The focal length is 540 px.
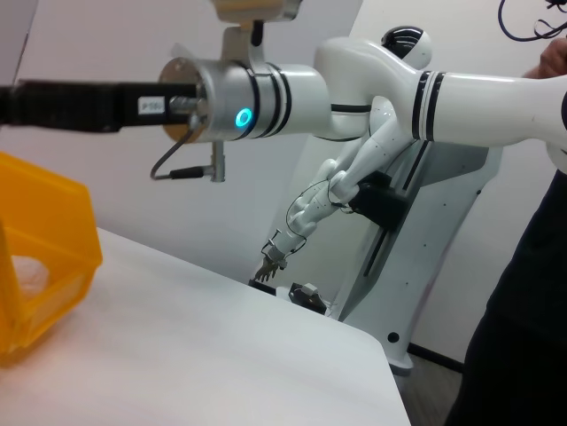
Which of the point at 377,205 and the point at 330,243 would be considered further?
the point at 330,243

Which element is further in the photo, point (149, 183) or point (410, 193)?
point (410, 193)

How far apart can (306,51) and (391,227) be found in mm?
1389

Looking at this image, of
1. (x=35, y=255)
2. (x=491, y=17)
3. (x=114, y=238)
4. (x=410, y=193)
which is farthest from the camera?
(x=491, y=17)

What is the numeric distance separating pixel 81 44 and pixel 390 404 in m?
0.604

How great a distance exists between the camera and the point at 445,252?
2.059 meters

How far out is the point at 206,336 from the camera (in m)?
0.572

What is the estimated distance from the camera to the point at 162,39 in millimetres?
739

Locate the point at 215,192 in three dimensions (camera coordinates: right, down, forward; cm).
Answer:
(-9.0, -3.4, 78.7)

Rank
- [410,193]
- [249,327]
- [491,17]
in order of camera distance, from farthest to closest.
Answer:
[491,17]
[410,193]
[249,327]

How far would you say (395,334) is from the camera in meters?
2.146

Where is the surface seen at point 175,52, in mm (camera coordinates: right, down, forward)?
(-139, -223, 744)

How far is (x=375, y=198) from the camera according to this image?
1.998m

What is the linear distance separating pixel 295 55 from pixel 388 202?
4.362 feet

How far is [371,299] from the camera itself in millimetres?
2104

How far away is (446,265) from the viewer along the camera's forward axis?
2557 millimetres

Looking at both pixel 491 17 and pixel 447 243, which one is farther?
pixel 491 17

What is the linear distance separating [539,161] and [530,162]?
43mm

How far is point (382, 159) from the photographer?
6.146 ft

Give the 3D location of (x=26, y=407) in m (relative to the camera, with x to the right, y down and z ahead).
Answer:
(-0.172, 0.131, 0.373)

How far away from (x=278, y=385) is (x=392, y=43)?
166.5cm

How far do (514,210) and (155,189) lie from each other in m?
2.116

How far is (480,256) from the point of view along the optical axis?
2542 mm
